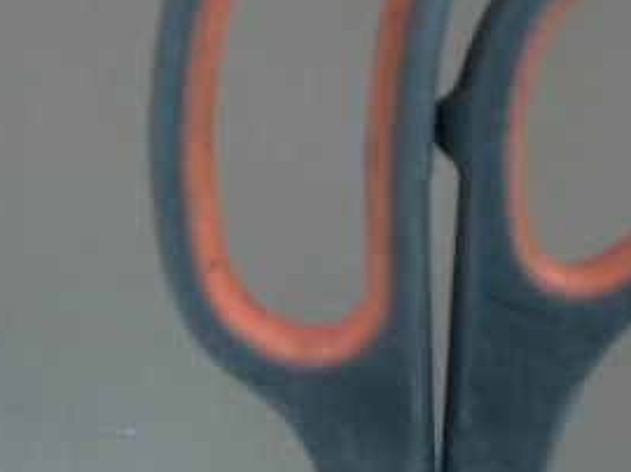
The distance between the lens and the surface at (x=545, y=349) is 138 millimetres.
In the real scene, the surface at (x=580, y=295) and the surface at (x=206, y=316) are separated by 48 millimetres, point to point.
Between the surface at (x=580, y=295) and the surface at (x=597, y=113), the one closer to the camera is the surface at (x=580, y=295).
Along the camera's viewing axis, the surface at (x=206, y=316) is 145 millimetres out.
